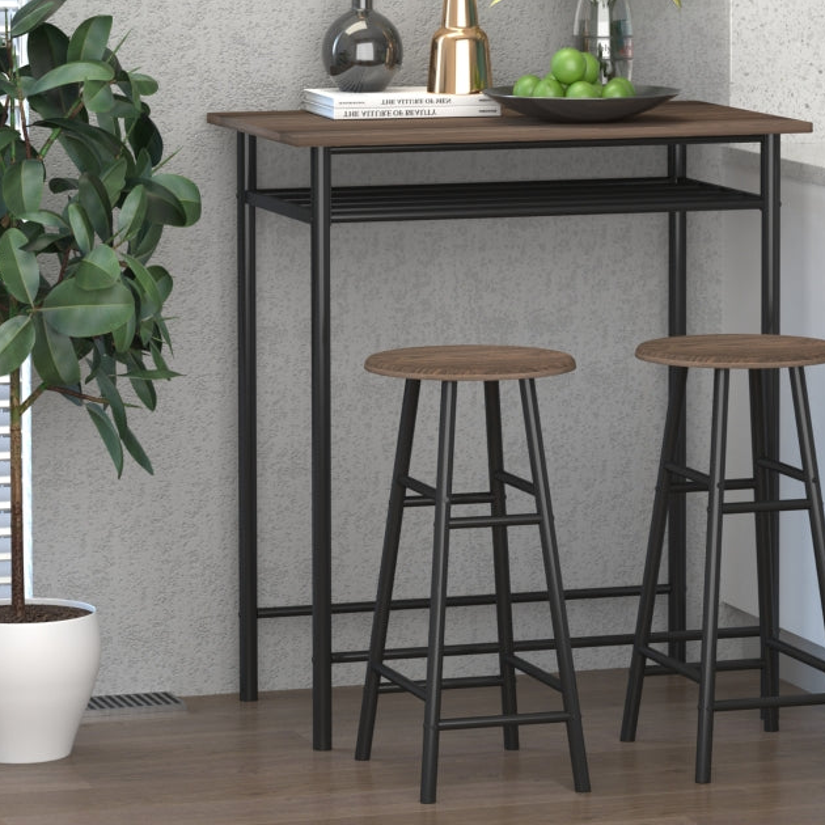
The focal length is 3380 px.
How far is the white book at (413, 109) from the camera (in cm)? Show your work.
Edge pixels: (302, 107), (499, 107)
Real size ~ 33.3 cm
Size in pixels = 499 - 302 = 197 px
Distance = focal length * real size / size in pixels = 3380 * 33.3 / 197 = 571.3 cm
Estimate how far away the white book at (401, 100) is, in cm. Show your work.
Edge pixels: (302, 101), (498, 102)
Real size ~ 33.2 cm
Size in pixels = sqrt((498 - 302)**2 + (102 - 101)**2) = 196 px
Distance = focal length * real size / size in pixels = 3380 * 33.2 / 196 = 572.5 cm
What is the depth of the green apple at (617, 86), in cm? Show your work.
Edge pixels: (601, 88), (634, 88)
Real size ~ 5.4 cm
Size in pixels = 634 - 601 = 33 px
Distance = focal length * real size / size in pixels = 3380 * 5.4 / 33 = 553.1 cm
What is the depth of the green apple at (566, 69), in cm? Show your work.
Edge pixels: (568, 47), (568, 86)
Real size ~ 6.4 cm
Size in pixels = 86 - 47 = 39 px
Distance = focal length * real size / size in pixels = 3380 * 6.4 / 39 = 554.7 cm
